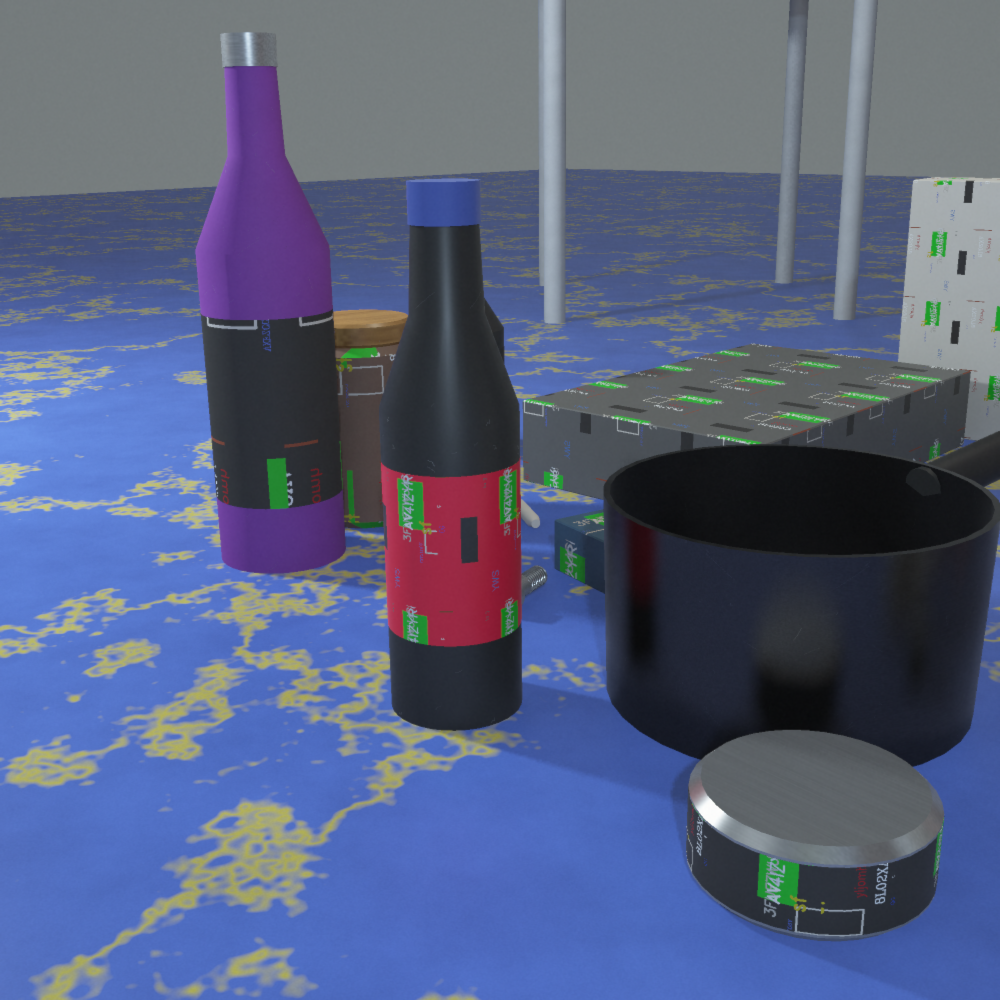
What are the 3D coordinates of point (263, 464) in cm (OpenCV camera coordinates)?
(-13.6, -2.0, 70.4)

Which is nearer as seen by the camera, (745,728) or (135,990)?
(135,990)

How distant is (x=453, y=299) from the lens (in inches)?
19.42

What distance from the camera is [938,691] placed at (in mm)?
493

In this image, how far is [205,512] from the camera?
2.757 feet

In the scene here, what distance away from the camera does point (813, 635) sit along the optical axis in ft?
1.546

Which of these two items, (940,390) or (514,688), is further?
(940,390)

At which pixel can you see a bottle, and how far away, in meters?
[451,481], 0.500 meters

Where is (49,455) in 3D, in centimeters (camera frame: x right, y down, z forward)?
(-36.5, -3.6, 99.2)

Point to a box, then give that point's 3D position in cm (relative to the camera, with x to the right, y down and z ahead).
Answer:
(742, 411), at (16.7, -6.1, 84.2)

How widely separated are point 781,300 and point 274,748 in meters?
1.410

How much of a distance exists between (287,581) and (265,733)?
0.187m

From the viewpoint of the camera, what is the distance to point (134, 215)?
3.671 metres

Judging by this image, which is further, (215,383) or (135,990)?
(215,383)

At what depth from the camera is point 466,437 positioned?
0.496 m

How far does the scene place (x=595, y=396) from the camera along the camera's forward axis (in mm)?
894

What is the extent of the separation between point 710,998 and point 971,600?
20.7 cm

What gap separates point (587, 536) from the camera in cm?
68.9

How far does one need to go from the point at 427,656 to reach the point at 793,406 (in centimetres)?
42.6
